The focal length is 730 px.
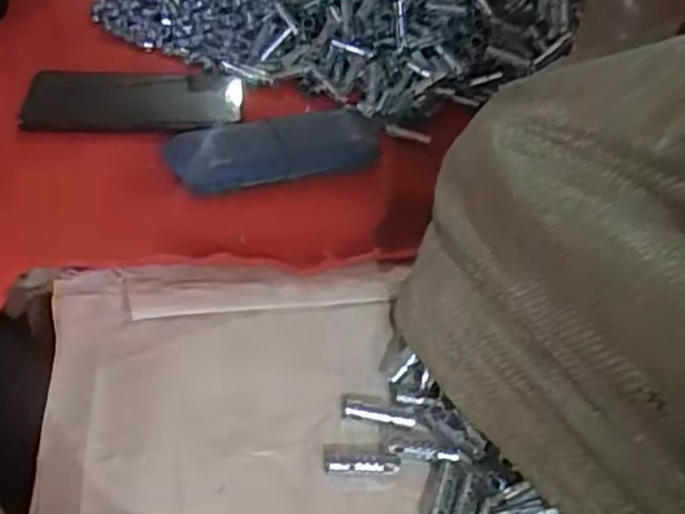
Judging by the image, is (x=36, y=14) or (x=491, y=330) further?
(x=36, y=14)

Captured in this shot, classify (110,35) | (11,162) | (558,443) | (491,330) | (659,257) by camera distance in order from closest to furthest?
(659,257), (558,443), (491,330), (11,162), (110,35)

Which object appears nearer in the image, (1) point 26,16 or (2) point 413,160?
(2) point 413,160

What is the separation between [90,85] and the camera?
0.60 meters

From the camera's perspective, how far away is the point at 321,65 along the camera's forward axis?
0.63 meters

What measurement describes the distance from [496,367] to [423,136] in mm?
253

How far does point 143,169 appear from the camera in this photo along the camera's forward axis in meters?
0.53

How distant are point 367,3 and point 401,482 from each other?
429 mm

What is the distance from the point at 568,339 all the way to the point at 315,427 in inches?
5.65

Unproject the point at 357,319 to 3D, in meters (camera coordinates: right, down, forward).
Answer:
(0.009, 0.039, 0.454)

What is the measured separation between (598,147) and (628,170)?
0.073 ft

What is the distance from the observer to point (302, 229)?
1.682ft

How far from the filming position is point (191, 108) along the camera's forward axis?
0.58 meters

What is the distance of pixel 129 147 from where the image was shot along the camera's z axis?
21.07 inches

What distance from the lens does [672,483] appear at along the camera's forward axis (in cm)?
29.7

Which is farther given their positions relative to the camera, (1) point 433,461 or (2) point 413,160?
(2) point 413,160

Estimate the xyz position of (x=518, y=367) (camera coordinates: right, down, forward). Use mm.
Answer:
(87, 55, 363)

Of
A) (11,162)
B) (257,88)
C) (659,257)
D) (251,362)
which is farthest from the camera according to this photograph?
(257,88)

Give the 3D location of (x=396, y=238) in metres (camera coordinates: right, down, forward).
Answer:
(0.038, -0.013, 0.517)

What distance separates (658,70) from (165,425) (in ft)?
1.00

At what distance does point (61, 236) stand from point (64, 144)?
112 millimetres

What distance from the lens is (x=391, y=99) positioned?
1.967 feet

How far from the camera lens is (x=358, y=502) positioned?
0.37 metres
